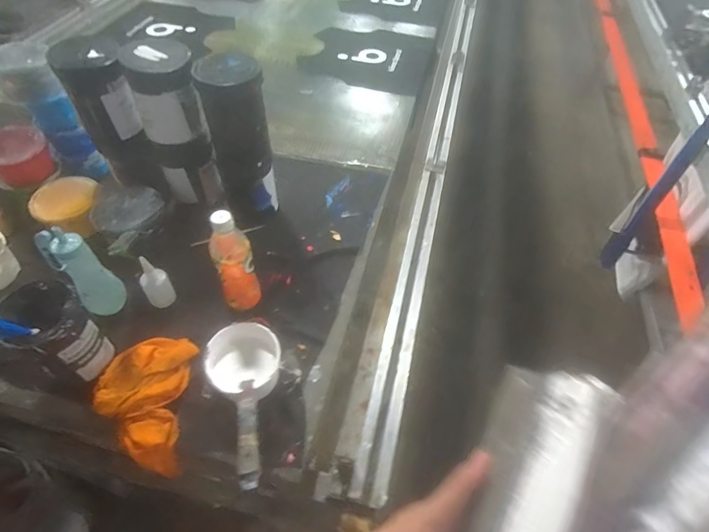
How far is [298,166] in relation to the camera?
3.545 ft

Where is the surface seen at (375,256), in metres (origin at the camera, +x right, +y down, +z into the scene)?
(0.044, -0.021, 0.883)

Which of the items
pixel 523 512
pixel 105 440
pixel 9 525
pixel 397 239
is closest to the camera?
pixel 523 512

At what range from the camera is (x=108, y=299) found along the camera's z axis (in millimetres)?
793

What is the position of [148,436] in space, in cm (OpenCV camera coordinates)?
(-30.5, 25.2, 64.1)

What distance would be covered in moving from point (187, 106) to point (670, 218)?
1.568 metres

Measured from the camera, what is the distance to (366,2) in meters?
1.791

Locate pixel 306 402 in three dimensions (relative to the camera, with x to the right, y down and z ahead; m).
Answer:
(-0.077, 0.219, 0.691)

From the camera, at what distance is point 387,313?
780 millimetres

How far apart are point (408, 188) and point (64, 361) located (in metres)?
0.745

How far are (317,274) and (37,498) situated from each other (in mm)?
1122

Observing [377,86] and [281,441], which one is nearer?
[281,441]

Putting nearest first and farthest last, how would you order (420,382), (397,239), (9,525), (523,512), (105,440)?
(523,512)
(105,440)
(397,239)
(9,525)
(420,382)

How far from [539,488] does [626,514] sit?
114 millimetres

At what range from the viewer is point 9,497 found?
118.8cm

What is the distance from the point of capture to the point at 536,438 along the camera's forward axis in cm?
30.7

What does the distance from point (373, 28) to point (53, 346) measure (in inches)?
60.40

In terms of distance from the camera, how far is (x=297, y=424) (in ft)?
2.205

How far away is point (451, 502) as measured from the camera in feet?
1.181

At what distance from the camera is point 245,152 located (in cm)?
81.7

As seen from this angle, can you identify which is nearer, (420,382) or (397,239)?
(397,239)

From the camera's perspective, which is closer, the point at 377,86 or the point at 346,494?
the point at 346,494

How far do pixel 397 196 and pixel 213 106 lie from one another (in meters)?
0.440
